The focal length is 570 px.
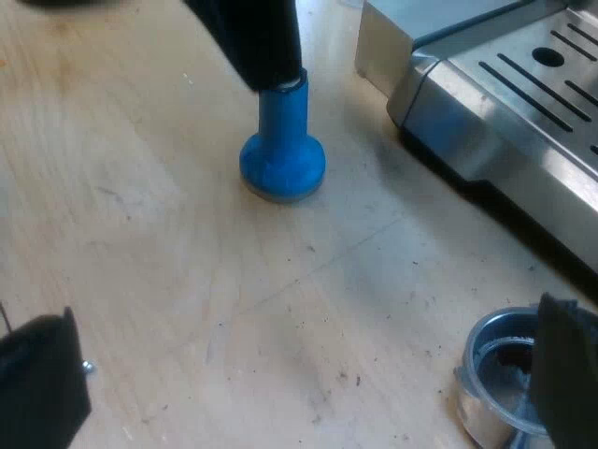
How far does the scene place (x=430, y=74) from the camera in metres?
0.325

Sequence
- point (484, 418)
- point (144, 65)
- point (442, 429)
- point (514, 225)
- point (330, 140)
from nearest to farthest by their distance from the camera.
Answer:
point (484, 418) → point (442, 429) → point (514, 225) → point (330, 140) → point (144, 65)

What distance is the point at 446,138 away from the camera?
32.7 cm

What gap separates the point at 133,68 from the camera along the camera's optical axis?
1.297 ft

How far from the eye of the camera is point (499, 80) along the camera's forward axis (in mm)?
318

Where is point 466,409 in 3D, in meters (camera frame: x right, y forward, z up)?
(0.068, 0.246, -0.075)

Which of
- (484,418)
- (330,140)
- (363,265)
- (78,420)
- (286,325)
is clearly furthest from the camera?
(330,140)

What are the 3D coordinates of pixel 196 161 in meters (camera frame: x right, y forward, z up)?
(-0.067, 0.346, 0.044)

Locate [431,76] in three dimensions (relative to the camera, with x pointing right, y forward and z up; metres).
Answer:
(0.070, 0.325, 0.090)

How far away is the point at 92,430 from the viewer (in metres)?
0.245

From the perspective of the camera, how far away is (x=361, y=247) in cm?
31.4

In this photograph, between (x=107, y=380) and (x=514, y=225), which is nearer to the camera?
(x=107, y=380)

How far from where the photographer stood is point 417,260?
0.310 meters

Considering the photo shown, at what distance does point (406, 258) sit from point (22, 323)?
0.195 meters

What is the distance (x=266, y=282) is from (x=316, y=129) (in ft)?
0.400

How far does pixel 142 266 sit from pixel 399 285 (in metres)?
0.134

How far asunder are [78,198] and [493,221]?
23.6cm

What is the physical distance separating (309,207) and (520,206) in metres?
0.114

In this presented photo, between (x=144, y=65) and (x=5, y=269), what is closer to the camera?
(x=5, y=269)

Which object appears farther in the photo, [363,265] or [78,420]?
[363,265]

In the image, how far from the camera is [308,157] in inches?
12.71

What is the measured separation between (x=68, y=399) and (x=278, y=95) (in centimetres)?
21.7

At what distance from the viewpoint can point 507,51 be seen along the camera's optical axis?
13.19 inches
